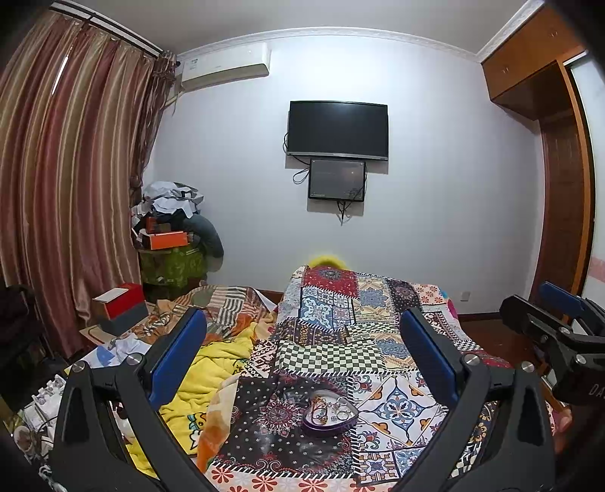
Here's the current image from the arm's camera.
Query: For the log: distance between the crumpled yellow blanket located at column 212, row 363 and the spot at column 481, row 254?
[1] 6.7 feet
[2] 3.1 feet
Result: 1
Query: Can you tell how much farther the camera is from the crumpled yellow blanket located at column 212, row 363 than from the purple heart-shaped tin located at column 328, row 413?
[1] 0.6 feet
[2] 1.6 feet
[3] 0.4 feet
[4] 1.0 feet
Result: 1
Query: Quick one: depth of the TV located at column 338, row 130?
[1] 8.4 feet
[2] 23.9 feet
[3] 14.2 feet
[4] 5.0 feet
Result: 4
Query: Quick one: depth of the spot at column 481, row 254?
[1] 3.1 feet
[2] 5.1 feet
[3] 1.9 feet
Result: 2
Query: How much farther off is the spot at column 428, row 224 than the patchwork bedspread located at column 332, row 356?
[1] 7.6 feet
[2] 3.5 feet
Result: 2
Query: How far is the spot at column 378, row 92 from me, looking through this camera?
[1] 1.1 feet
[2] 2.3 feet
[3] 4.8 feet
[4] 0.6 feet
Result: 3
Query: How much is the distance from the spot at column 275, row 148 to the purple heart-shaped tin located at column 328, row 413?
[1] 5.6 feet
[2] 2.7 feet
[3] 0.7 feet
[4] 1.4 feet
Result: 1
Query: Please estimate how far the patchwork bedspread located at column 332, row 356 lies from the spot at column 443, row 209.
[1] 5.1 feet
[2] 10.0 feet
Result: 1
